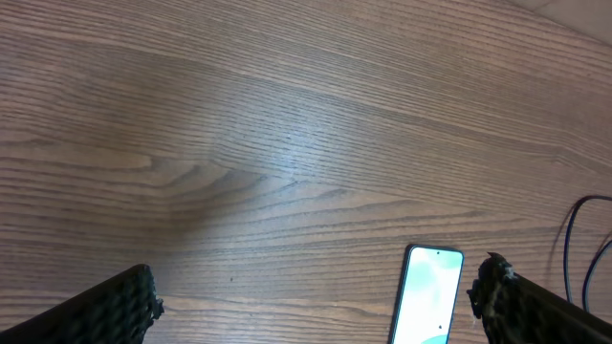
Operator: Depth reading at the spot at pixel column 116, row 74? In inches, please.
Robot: 10.2 inches
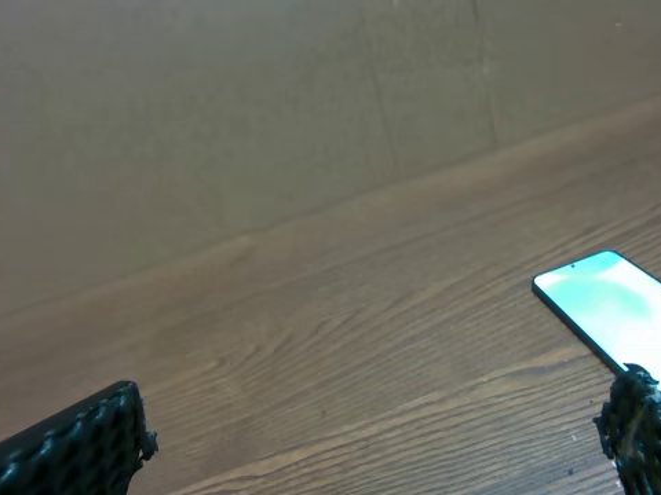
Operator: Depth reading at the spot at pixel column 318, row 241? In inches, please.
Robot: 21.5 inches
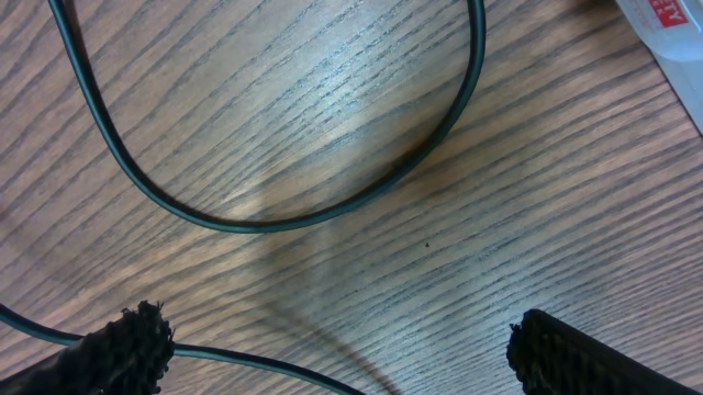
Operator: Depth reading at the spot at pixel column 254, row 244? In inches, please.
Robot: 6.2 inches
